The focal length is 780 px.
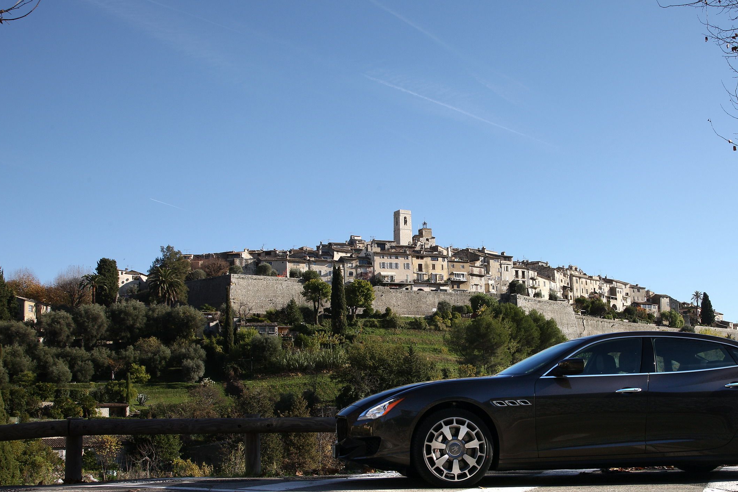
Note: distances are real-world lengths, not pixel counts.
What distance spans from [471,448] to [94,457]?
2968 centimetres

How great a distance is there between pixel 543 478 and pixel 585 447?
899mm

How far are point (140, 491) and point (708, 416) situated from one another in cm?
479

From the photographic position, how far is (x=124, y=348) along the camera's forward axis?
74100mm

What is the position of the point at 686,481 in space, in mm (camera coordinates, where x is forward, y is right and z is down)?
(6654, 2808, 2083)

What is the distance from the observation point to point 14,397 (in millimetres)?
47258

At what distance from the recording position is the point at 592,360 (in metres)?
6.60

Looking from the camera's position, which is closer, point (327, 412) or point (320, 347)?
point (327, 412)

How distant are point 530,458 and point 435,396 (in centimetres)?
94

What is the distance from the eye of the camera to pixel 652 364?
6.67 metres

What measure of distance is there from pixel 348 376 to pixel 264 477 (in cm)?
5117

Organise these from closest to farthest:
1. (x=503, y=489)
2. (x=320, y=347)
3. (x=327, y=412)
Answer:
(x=503, y=489) → (x=327, y=412) → (x=320, y=347)

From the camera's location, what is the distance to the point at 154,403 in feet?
183

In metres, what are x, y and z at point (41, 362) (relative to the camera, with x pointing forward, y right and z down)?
(63.22, -26.00, 9.30)

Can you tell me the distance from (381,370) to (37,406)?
2191 cm

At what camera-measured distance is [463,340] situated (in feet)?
248

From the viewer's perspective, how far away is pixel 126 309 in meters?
77.4

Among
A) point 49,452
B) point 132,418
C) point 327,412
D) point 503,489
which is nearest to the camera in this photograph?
point 503,489

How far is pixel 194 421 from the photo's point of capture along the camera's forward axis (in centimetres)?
825

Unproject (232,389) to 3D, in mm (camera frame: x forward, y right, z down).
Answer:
(61207, -10615, 11232)

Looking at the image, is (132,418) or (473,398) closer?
(473,398)

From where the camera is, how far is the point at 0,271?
77.4 metres
